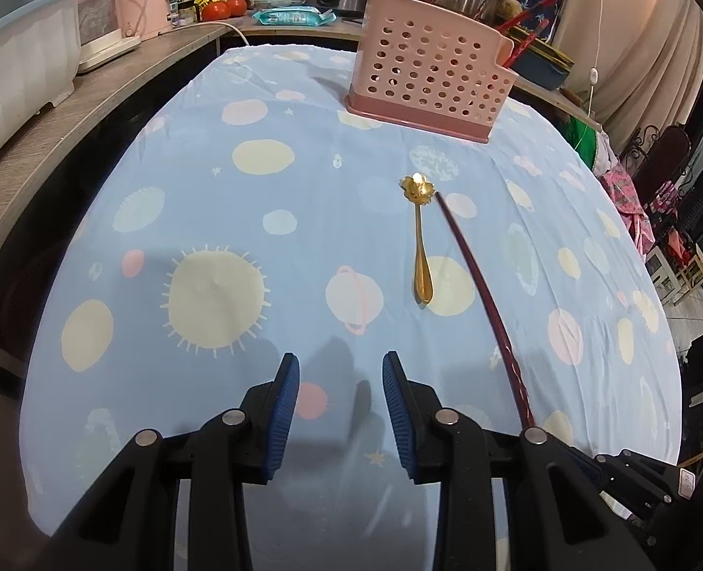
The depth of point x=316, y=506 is 0.116 m.
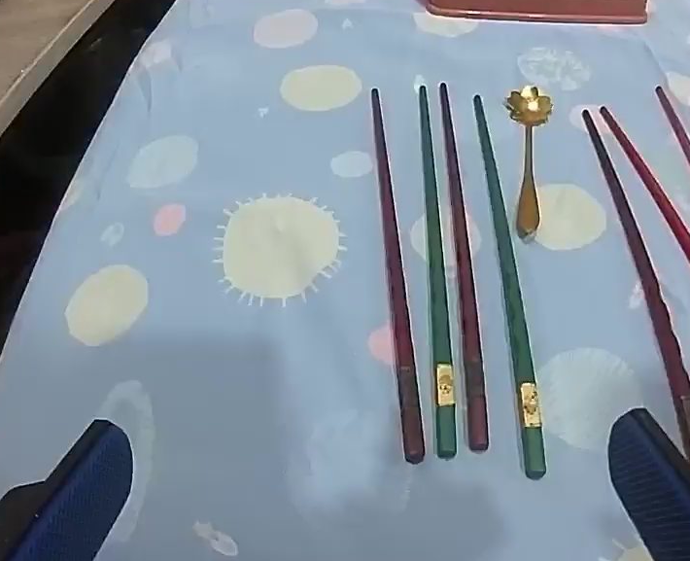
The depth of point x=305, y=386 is 0.251 m.
